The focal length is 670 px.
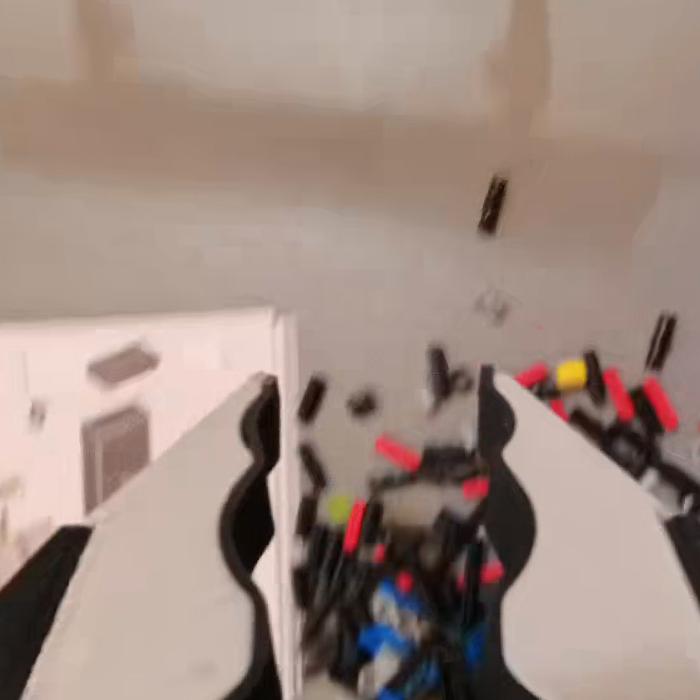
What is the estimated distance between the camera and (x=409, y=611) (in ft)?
0.671

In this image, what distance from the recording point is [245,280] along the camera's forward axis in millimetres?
234

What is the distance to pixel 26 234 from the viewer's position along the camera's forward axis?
0.255 metres

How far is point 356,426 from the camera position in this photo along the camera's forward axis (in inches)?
8.67

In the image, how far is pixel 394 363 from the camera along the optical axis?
0.220 meters

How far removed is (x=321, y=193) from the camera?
0.232m

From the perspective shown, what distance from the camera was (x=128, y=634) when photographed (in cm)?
7.4
